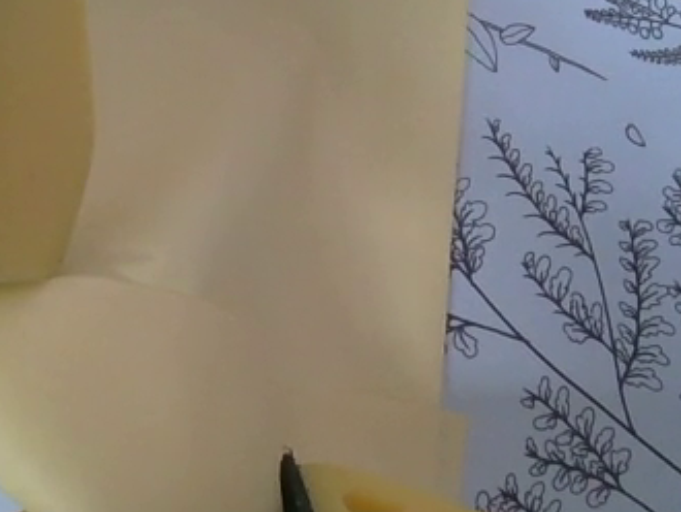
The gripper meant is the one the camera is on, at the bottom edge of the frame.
Operator: What 3D move, in the hand's own frame, puts the fingertips on the paper at <263, 73>, in mm? Reply in plain English.
Robot: The end effector reaches the paper at <263, 73> with its fingertips after moving 5 mm to the right, 35 mm up and 54 mm forward.
